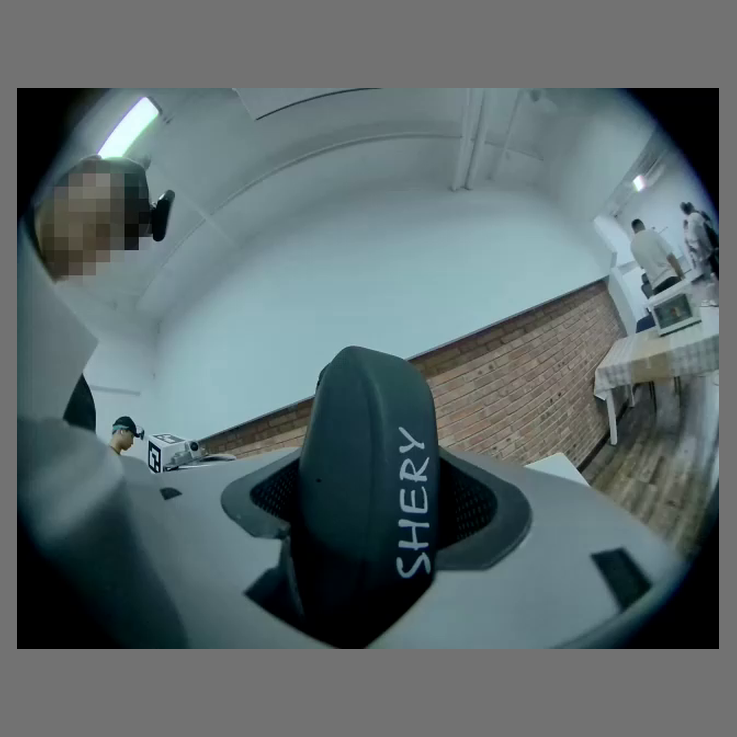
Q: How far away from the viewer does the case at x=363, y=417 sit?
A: 7.6 cm
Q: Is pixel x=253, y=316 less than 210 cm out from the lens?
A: Yes
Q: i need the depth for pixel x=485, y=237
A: 89.6 cm
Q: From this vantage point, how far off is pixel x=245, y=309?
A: 104.3 cm
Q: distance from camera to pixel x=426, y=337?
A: 83.8 cm
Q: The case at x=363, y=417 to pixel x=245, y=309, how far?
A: 140.6 cm
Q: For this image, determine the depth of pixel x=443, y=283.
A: 87.6 cm
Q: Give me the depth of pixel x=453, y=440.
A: 85.5 cm
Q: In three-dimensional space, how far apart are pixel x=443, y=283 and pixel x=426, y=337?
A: 37.2 cm
